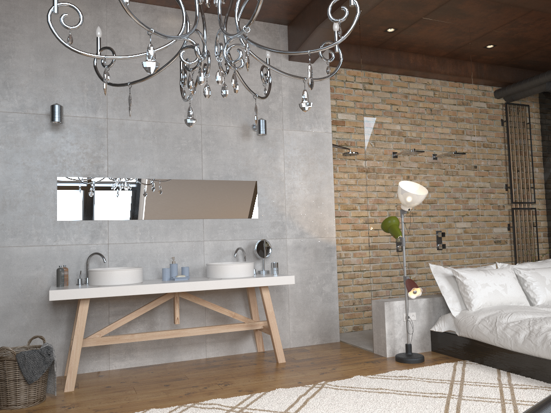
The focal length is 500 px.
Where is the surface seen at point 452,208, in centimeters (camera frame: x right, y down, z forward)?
(184, 2, 518)

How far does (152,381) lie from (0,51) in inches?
119

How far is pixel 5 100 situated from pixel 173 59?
7.77 feet

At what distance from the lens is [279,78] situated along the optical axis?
5229 millimetres

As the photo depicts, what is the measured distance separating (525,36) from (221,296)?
4.56 meters

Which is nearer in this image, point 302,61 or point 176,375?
point 176,375

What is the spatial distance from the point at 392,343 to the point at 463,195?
5.90 feet

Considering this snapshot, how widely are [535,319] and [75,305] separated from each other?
12.4ft

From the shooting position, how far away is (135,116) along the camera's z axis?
15.2 ft

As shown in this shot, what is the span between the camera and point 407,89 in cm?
507

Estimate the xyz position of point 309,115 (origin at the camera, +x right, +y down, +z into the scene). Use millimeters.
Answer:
(361, -968, 5331)

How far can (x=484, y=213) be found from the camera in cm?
534

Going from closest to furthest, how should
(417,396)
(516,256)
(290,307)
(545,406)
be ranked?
(545,406) → (417,396) → (290,307) → (516,256)

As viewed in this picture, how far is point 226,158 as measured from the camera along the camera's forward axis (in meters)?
4.94

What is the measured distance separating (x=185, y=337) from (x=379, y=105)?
2.90 m

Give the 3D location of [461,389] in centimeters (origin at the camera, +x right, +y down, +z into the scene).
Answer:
(129, 127, 345)

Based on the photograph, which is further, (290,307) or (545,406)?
(290,307)

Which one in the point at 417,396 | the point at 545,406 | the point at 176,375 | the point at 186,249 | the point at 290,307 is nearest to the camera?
the point at 545,406

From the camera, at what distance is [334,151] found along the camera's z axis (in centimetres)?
590

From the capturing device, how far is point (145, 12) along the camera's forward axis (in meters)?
4.74

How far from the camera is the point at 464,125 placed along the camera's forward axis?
5328mm

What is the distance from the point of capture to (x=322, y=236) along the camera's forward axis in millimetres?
5283

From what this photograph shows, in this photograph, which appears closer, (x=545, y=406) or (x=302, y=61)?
(x=545, y=406)
